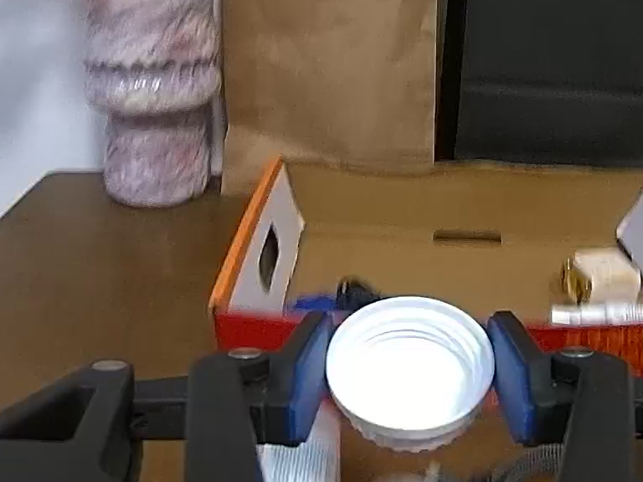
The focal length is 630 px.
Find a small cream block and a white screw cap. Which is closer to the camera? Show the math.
Small cream block: pixel (604, 276), depth ~ 42.6 cm
White screw cap: pixel (408, 372), depth ~ 13.1 cm
Depths: 13.1 < 42.6
Answer: white screw cap
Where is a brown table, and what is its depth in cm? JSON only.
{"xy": [23, 310], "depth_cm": 37.8}
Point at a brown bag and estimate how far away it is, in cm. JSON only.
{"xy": [333, 42], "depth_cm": 56.3}
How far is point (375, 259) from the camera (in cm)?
49.7
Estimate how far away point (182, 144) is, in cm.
55.4
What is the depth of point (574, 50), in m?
0.538
